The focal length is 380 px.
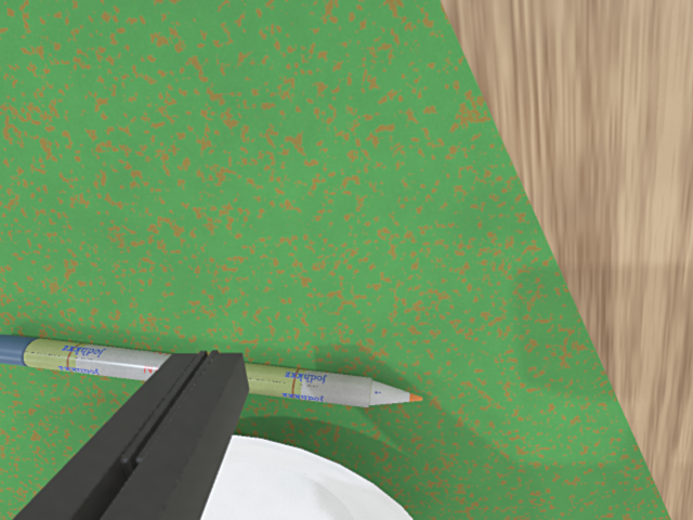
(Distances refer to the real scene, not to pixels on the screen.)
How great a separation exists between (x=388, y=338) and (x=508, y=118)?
0.077m

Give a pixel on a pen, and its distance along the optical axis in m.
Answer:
(151, 361), 0.136 m

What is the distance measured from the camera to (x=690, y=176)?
0.319 ft

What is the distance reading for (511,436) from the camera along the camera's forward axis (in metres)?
0.136

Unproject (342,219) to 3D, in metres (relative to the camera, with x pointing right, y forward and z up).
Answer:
(0.000, 0.116, 0.012)

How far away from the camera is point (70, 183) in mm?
124

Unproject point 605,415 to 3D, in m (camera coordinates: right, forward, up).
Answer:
(0.092, 0.127, -0.055)

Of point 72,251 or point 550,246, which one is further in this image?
point 72,251

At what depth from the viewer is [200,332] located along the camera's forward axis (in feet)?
0.451

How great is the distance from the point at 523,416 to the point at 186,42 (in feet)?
0.515

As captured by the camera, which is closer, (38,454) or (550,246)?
(550,246)

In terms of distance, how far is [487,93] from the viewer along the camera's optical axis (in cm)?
9.8

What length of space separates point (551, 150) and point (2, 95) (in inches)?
6.09

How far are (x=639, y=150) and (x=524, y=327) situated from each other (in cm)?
6.1

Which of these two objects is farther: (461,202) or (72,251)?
(72,251)

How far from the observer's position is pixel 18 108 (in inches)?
4.66

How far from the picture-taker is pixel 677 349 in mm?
115

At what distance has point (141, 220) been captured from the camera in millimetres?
126
